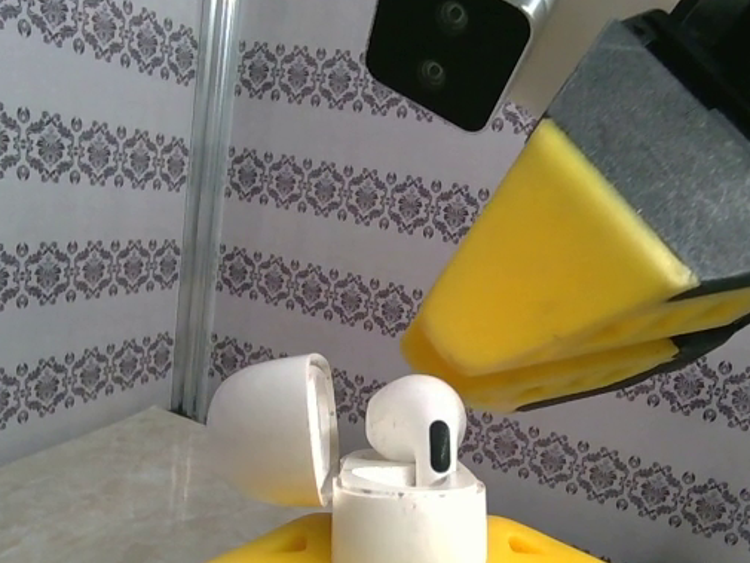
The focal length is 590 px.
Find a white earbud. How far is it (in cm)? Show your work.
Location: (421, 424)
Edge pixels: (392, 461), (450, 387)
Size in the image = sqrt((450 - 392)**2 + (461 - 387)**2) = 94 px
Actual size ~ 1.3 cm
Distance from the camera = focal length * actual size / size in the image = 590 * 1.3 / 94 = 8.2 cm
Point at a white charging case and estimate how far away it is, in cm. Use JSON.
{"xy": [404, 556], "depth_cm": 6.9}
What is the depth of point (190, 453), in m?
0.72
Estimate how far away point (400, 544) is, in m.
0.07
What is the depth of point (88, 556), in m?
0.51
